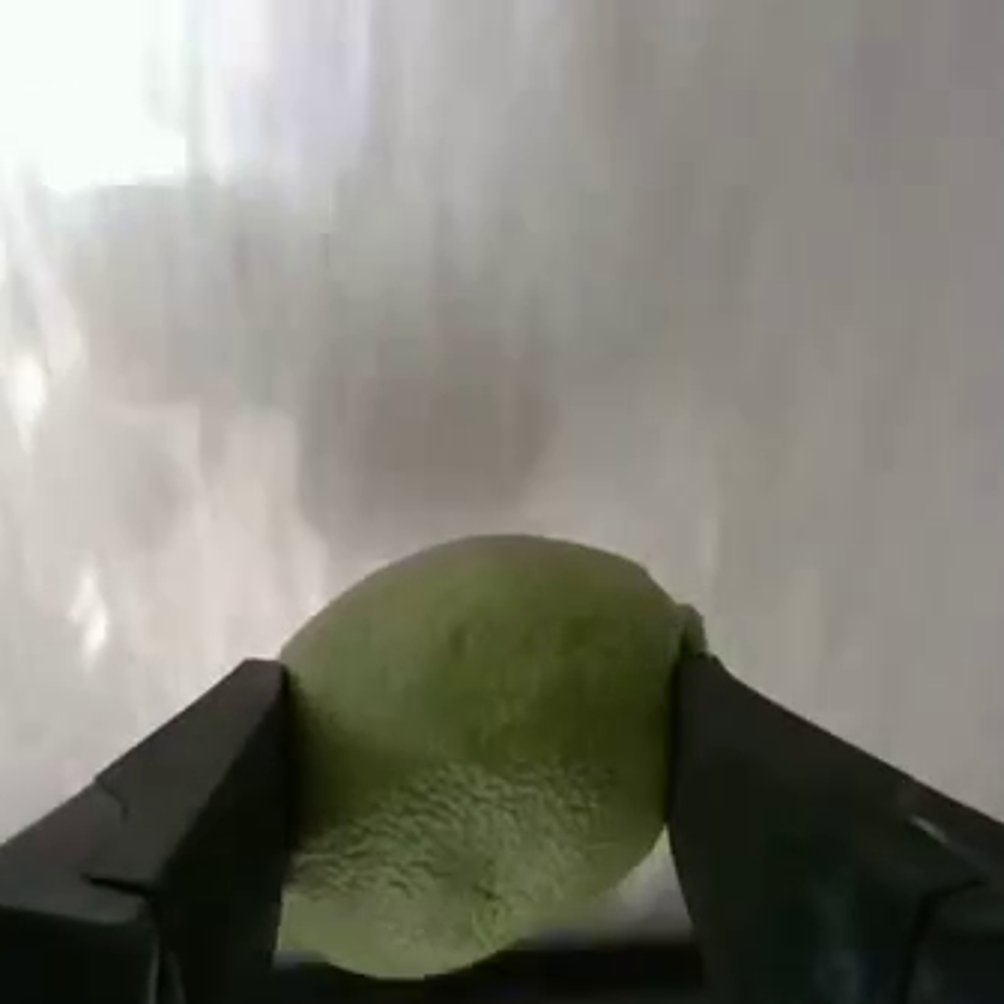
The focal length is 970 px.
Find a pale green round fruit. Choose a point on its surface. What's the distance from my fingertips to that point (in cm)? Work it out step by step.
Where the fingertips would meet: pixel (476, 710), depth ≈ 11.0 cm
Pale green round fruit: pixel (485, 664), depth ≈ 9.0 cm
Ahead = object depth - fingertip depth = 9.0 - 11.0 = -2.0 cm
Right of the fingertips ≈ -0.1 cm
Down from the fingertips ≈ -0.8 cm
Distance = √(ahead² + right² + down²) = √((-2.0)² + (-0.1)² + (-0.8)²) = 2.2 cm
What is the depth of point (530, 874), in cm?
9.5
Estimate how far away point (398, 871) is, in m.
0.094
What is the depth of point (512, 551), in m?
0.098
